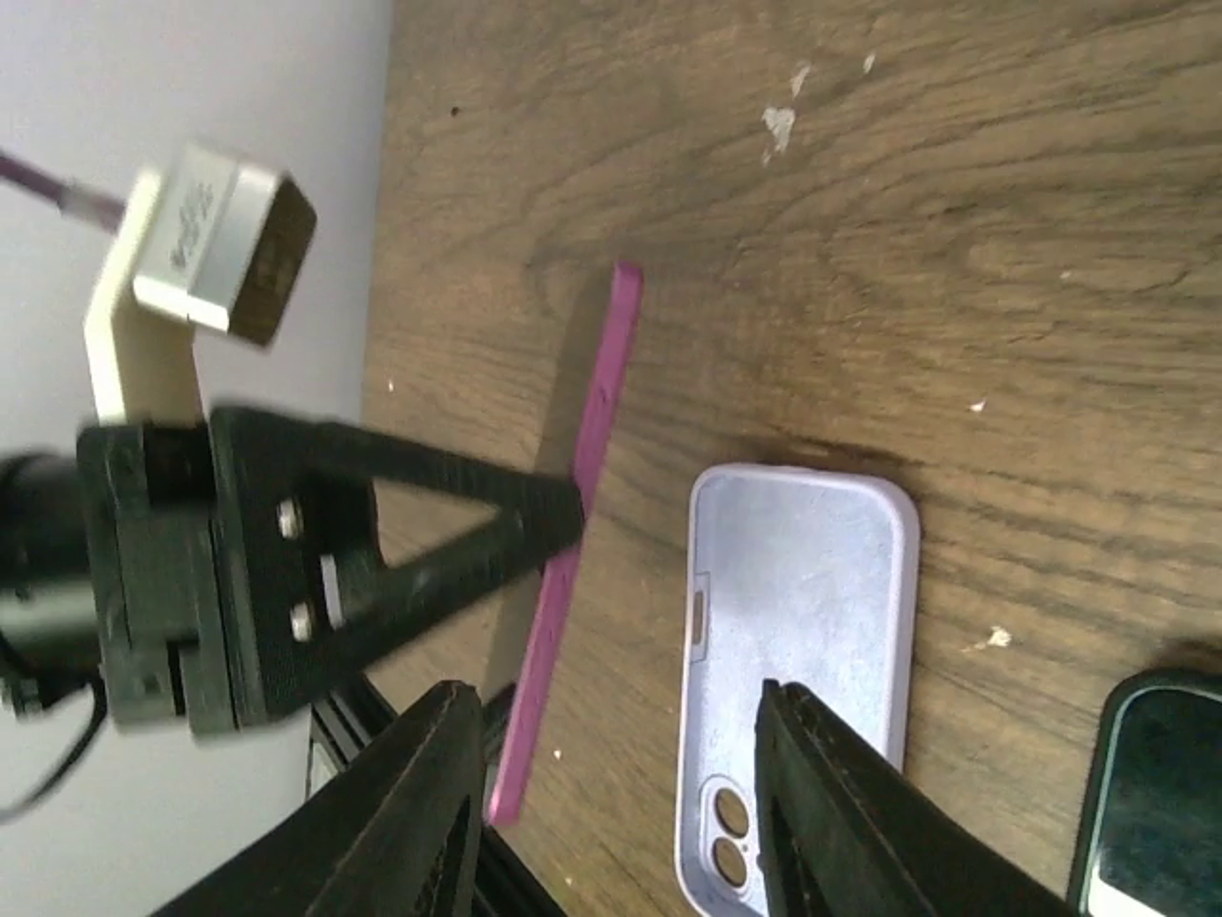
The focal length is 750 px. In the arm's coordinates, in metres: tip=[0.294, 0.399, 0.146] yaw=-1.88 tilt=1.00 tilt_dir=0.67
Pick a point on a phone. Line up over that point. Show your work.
Phone: pixel (1148, 858)
Where the gripper would land: (1057, 623)
Offset right in the picture: about 0.020 m
Offset up in the picture: about -0.043 m
Picture right, in the arm's axes = (cos(yaw), sin(yaw)) = (cos(-1.88), sin(-1.88)) = (-0.304, -0.953)
Picture up, in the arm's axes = (-sin(yaw), cos(yaw)) = (0.953, -0.304)
Move = offset right * picture right + offset up * picture up = 0.020 * (-0.304, -0.953) + (-0.043) * (0.953, -0.304) = (-0.047, -0.006) m
Target = tip + move = (0.294, 0.399) + (-0.047, -0.006) = (0.247, 0.393) m
Length of the move = sqrt((-0.047)^2 + (-0.006)^2) = 0.047 m
Already lined up (within 0.02 m)? 0.047 >= 0.02, so no
